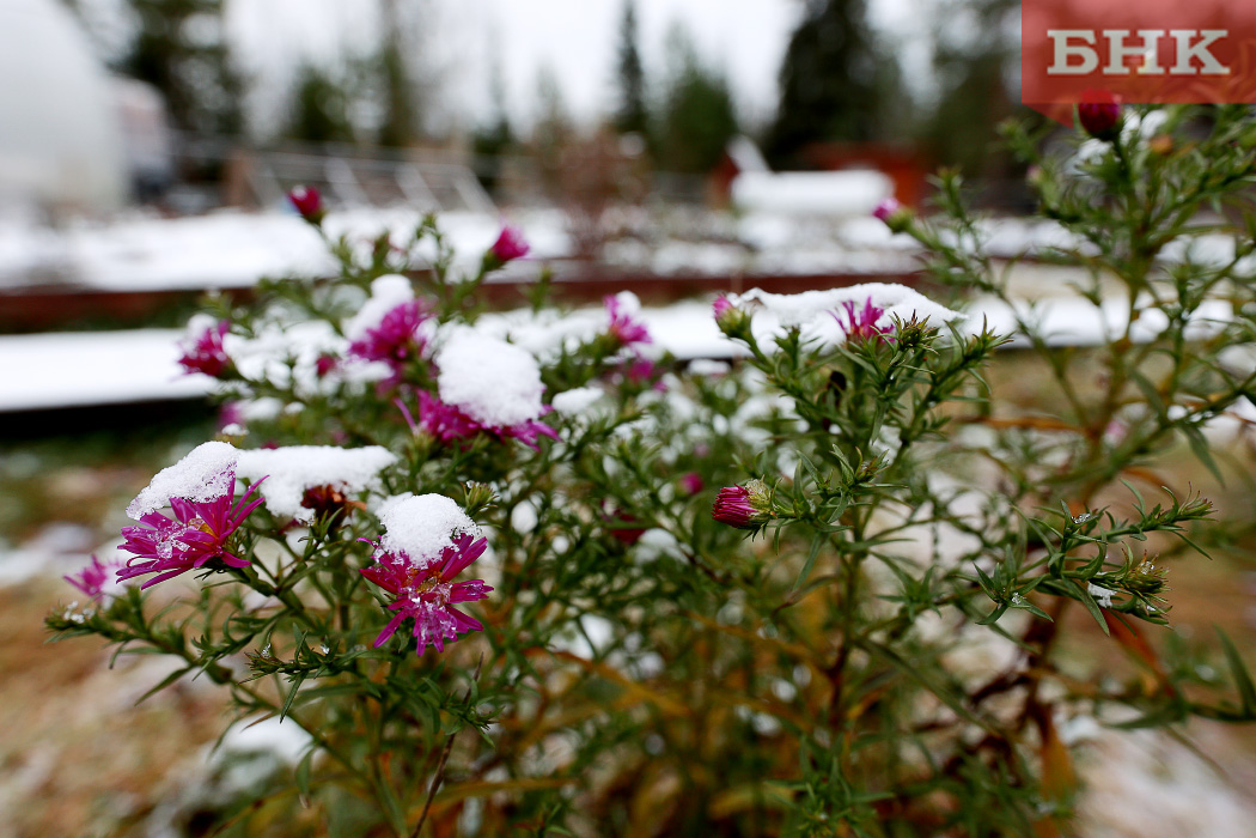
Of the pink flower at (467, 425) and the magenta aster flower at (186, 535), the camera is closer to the magenta aster flower.
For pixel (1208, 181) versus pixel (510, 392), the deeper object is pixel (1208, 181).
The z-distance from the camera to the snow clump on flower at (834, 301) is 19.4 centimeters.
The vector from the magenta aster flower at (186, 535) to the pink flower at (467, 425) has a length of 6.4 centimeters.
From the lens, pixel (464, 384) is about 19.2 centimeters away.
